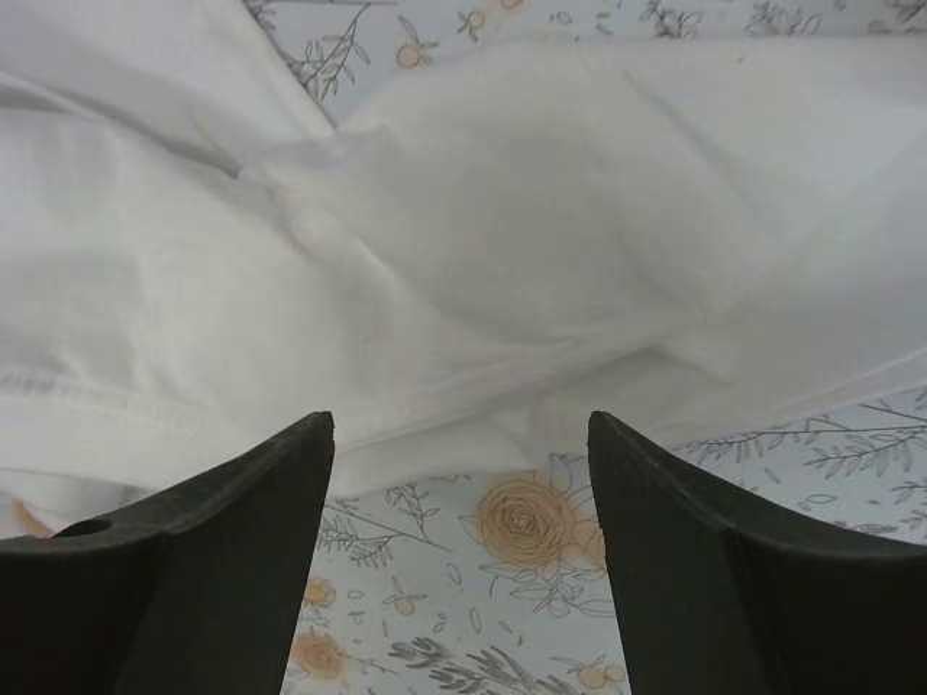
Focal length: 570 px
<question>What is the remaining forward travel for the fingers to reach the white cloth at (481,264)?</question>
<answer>About 6.5 cm</answer>
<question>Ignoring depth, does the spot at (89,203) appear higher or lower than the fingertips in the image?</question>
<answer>Higher</answer>
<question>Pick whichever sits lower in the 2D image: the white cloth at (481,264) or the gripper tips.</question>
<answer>The gripper tips</answer>
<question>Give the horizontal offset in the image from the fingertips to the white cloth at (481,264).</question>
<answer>0.7 cm right</answer>
